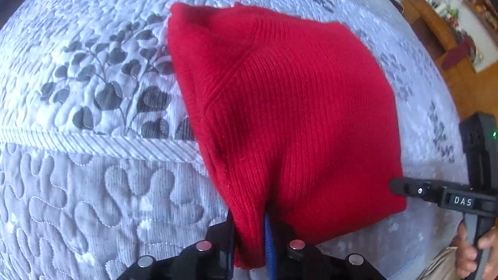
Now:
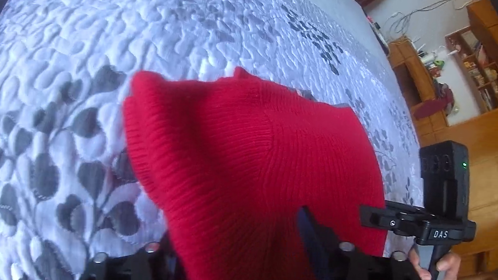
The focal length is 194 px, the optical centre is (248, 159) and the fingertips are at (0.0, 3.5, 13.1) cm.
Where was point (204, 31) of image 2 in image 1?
out of view
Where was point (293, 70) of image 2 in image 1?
[286, 9]
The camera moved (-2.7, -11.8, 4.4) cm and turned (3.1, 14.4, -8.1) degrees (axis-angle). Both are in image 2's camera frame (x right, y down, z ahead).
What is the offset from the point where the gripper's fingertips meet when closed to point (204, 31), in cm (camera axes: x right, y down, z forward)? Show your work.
In image 1: out of view, so can't triangulate
Depth ≈ 16.2 cm
Right of the camera ≈ -4.5 cm
Down from the camera ≈ -13.0 cm
From the fingertips = (right, down, depth) − fingertips = (-4.5, -13.0, 16.2) − (0.0, 3.5, 13.1) = (-4.5, -16.5, 3.1) cm
Between the fingers? no
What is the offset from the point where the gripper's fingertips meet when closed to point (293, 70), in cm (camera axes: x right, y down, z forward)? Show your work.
In image 1: (286, 9)
Lens distortion: too large to triangulate
Depth ≈ 23.3 cm
Right of the camera ≈ 6.0 cm
Down from the camera ≈ -11.8 cm
From the fingertips = (right, down, depth) − fingertips = (6.0, -11.8, 23.3) − (0.0, 3.5, 13.1) = (6.0, -15.3, 10.2) cm
Between the fingers? no
